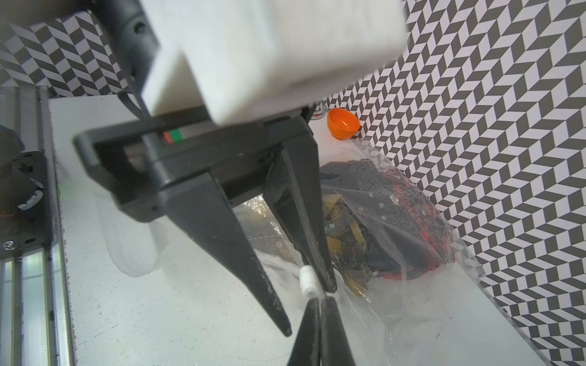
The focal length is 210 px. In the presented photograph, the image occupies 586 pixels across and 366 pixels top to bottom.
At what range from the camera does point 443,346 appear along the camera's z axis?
0.41 metres

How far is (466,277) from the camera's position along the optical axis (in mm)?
509

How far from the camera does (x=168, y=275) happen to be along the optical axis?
1.121ft

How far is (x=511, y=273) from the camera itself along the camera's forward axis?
1.499 feet

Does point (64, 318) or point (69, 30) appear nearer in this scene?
point (64, 318)

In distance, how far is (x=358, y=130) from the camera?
2.278ft

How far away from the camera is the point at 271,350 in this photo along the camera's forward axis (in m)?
0.33

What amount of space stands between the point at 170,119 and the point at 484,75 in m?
0.55

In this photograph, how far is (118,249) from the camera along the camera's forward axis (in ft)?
1.12

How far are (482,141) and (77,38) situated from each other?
890 millimetres

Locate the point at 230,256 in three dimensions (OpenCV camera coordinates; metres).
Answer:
(-0.031, 0.028, 0.089)

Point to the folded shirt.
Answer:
[413, 228]

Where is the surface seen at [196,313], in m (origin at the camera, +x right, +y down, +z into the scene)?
(-0.166, 0.185, 0.324)

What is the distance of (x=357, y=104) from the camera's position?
66.8 cm

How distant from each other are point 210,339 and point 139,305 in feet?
0.39

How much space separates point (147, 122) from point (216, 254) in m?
0.05

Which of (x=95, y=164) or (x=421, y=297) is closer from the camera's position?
(x=95, y=164)

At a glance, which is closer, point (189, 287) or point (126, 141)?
point (126, 141)

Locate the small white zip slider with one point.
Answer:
(308,281)
